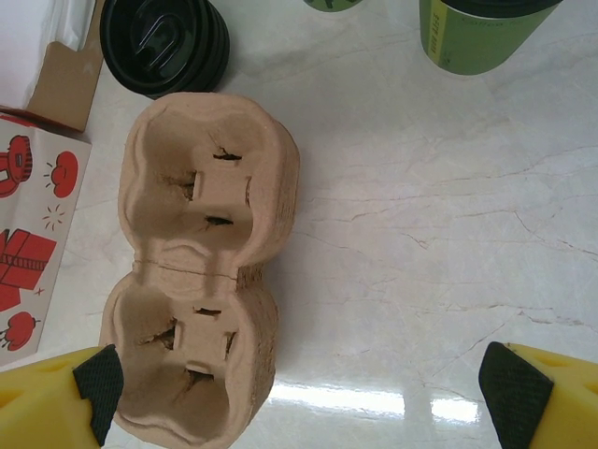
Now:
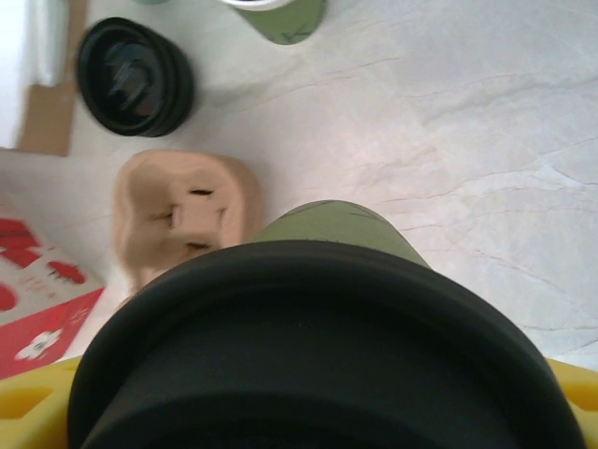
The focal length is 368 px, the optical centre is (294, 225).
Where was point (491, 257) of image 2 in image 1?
[582, 251]
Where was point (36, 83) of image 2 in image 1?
[58, 41]
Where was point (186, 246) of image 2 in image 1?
[206, 220]
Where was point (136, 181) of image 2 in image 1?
[154, 134]
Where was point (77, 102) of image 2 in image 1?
[100, 75]
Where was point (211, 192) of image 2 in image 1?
[241, 157]
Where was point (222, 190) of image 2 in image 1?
[254, 154]
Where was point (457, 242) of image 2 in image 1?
[537, 232]
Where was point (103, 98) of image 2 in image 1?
[128, 57]
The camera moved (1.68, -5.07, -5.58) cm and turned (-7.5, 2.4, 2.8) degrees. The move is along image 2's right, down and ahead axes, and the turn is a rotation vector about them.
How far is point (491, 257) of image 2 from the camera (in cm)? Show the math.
Same point in image 1: (582, 251)
Lens distortion: small
With the camera's turn undone = (582, 251) rotated by (7.5, -2.4, -2.8) degrees = (558, 189)
Parallax in y = 189 - 257 = -68 px
Pixels from centre = 189 - 225 = -36 px
Depth = (focal length * move down - pixels from centre * move ahead) / parallax = (368 * (-5.07) - (-36) * (-5.58)) / (-68) = (-1865.76 - 200.88) / (-68) = -2066.64 / (-68) = 30.4 cm
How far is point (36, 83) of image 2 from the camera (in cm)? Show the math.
Same point in image 1: (58, 41)
Lens distortion: small
With the camera's turn undone = (58, 41) rotated by (7.5, -2.4, -2.8) degrees = (5, -17)
Parallax in y = -17 - 83 = -100 px
Pixels from centre = -17 - 225 = -242 px
Depth = (focal length * move down - pixels from centre * move ahead) / parallax = (368 * (-5.07) - (-242) * (-5.58)) / (-100) = (-1865.76 - 1350.36) / (-100) = -3216.12 / (-100) = 32.2 cm
